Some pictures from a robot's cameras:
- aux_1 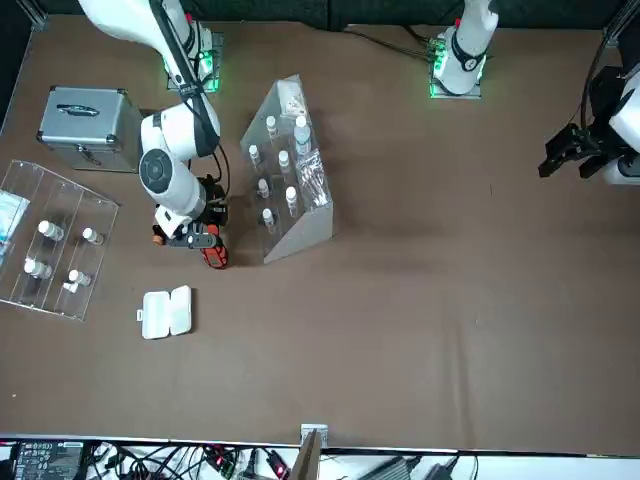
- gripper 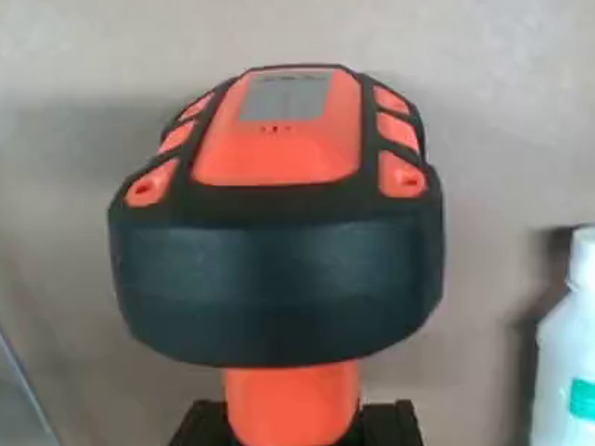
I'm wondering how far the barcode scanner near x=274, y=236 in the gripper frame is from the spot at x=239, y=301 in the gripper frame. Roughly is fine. 11 mm
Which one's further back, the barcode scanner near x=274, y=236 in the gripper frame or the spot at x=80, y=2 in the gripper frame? the spot at x=80, y=2 in the gripper frame
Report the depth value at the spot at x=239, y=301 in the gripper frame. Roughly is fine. 83 mm
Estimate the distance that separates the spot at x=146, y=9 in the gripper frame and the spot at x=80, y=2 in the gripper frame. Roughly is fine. 23 mm
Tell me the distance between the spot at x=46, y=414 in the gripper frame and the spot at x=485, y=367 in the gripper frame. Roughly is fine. 187 mm
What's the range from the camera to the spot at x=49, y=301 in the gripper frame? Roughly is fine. 234 mm
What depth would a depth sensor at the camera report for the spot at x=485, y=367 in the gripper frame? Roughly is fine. 225 mm
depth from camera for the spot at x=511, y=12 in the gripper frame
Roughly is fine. 193 mm
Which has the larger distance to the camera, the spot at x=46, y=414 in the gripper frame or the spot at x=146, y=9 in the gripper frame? the spot at x=46, y=414 in the gripper frame
